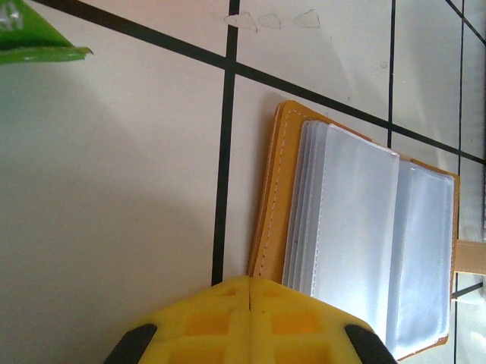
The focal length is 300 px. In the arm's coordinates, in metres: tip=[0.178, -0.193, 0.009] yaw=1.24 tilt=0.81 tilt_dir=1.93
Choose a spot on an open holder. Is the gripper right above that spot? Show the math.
Open holder: pixel (357, 243)
Spot straight below the gripper: (239, 290)
Offset right in the image ≈ 0.046 m
Offset up in the image ≈ 0.011 m
Image right, in the arm's axes = (cos(yaw), sin(yaw)) = (cos(1.24), sin(1.24)) = (0.325, 0.946)
Image up, in the arm's axes = (-sin(yaw), cos(yaw)) = (-0.946, 0.325)
Move = offset right × image right + offset up × image up = 0.046 × (0.325, 0.946) + 0.011 × (-0.946, 0.325) = (0.005, 0.047) m
New position = tip + move = (0.178, -0.193) + (0.005, 0.047) = (0.183, -0.146) m
Length of the move = √(0.005² + 0.047²) = 0.047 m
Lined up (within 0.02 m)? 0.047 ≥ 0.02, so no
